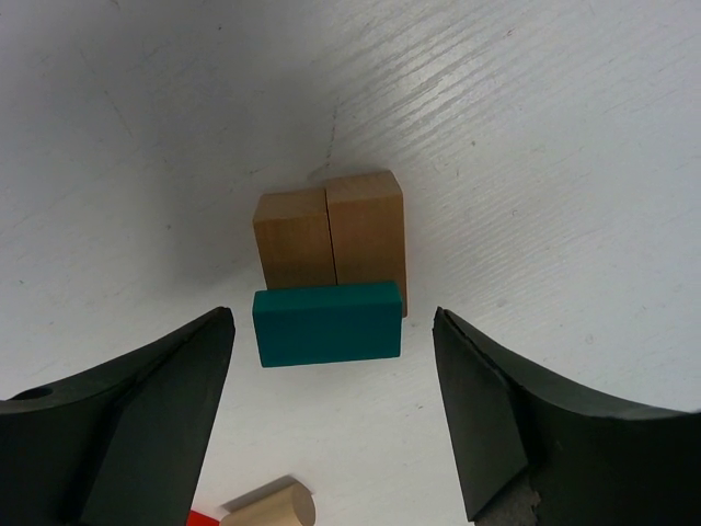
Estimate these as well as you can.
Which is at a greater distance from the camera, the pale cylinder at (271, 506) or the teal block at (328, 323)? the pale cylinder
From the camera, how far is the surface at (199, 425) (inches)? 4.7 inches
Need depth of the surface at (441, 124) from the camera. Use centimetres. 15.2 centimetres
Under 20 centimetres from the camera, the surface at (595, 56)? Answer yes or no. yes
